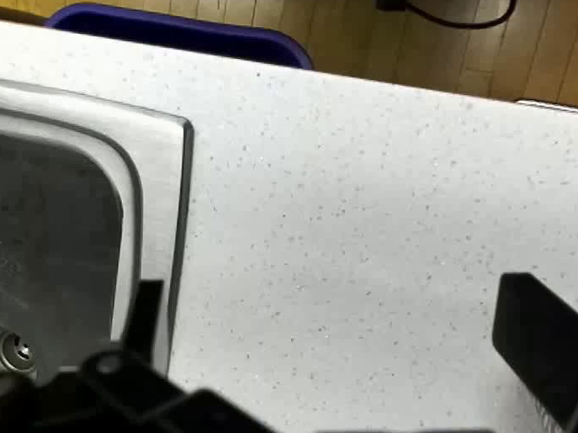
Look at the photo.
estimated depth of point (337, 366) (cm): 44
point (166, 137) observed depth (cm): 42
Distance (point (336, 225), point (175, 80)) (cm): 15
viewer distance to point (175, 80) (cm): 42
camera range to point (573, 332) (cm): 13
